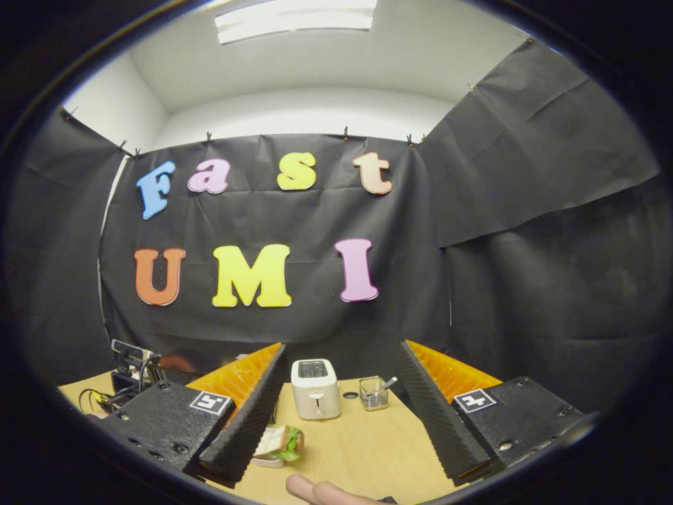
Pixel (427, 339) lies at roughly eight hundred seventy-five millimetres from the camera.
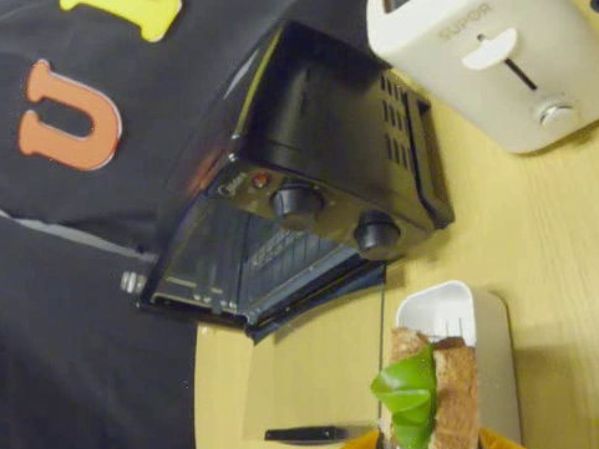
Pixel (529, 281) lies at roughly two hundred thirty millimetres from the camera.
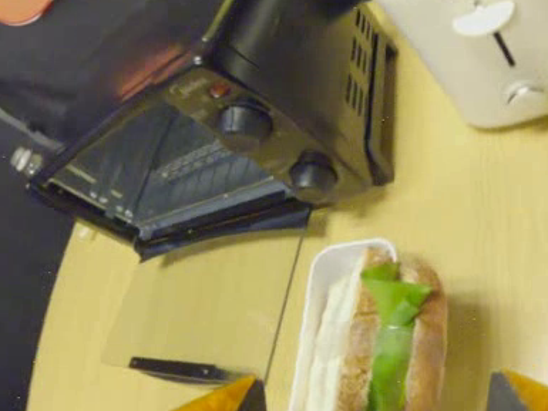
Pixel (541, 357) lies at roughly two hundred eight millimetres from the camera.
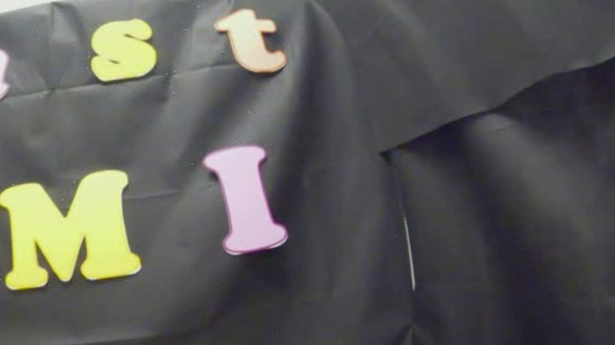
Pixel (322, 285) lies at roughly nine hundred twenty-five millimetres from the camera.
